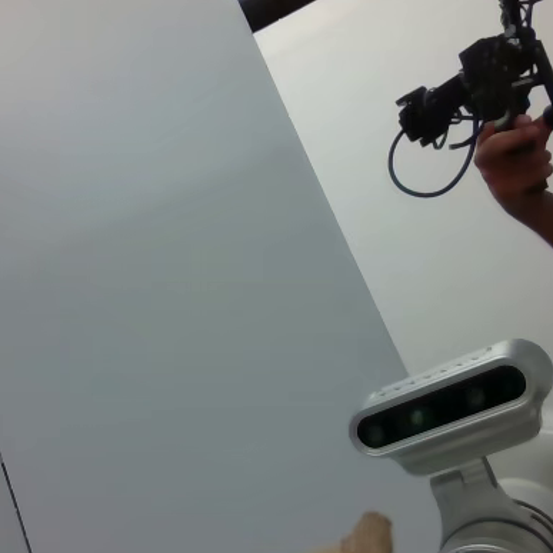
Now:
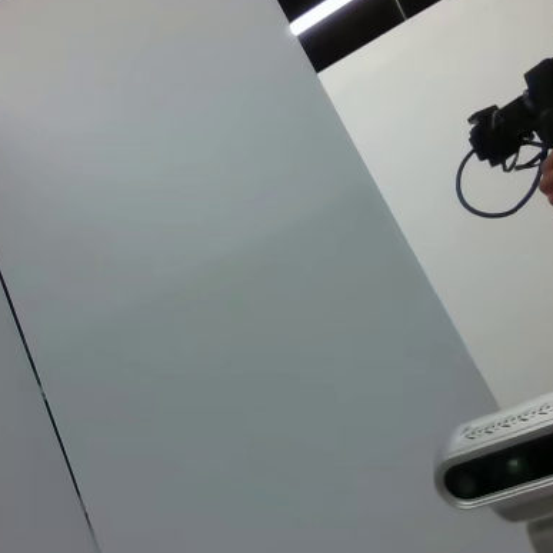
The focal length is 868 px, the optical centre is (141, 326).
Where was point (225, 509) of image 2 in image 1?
[135, 459]
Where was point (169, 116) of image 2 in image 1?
[103, 62]
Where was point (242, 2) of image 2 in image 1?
out of view
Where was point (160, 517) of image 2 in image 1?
[72, 465]
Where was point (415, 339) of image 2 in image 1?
[329, 301]
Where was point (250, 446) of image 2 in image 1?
[164, 399]
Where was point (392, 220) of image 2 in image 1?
[316, 183]
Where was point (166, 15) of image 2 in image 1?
out of view
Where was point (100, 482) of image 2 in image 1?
[14, 428]
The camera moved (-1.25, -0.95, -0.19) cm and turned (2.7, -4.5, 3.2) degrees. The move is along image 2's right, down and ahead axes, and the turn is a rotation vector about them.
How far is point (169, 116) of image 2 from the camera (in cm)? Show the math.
Same point in image 1: (103, 62)
Lens distortion: small
Corrected for the turn = (103, 62) rotated by (-2.7, 4.5, -3.2) degrees = (158, 107)
Parallax in x = 158 − 169 = -11 px
Pixels from centre = 158 − 141 = 17 px
Depth = (focal length × move right − pixels from centre × move ahead) / parallax = (868 × (-1.25) − 17 × (-0.19)) / (-11) = (-1085 − (-3.23)) / (-11) = -1081.77 / (-11) = 98.3 cm
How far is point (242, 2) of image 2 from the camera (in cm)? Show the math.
Same point in image 1: out of view, so can't triangulate
Depth ≈ 95.2 cm
